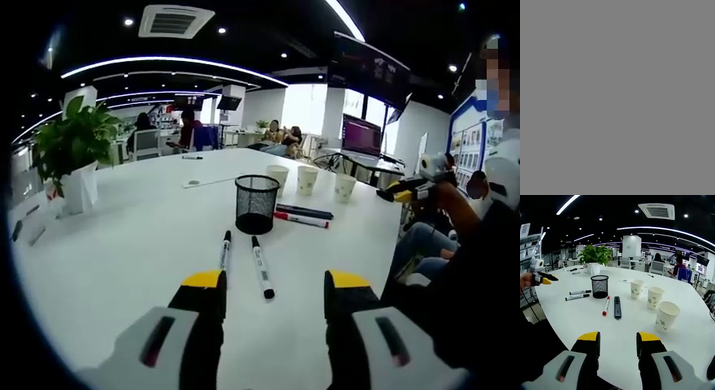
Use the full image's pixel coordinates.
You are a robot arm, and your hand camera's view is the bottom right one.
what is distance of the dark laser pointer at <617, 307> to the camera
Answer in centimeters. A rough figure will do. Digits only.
33
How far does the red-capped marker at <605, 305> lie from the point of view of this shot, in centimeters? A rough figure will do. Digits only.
35
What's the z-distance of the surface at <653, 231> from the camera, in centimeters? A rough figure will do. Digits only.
381
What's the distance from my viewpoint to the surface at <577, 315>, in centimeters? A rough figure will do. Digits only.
29
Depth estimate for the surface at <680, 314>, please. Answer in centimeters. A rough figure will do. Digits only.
30
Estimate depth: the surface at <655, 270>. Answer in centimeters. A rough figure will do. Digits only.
252
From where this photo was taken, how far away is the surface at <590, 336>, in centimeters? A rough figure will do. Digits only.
9
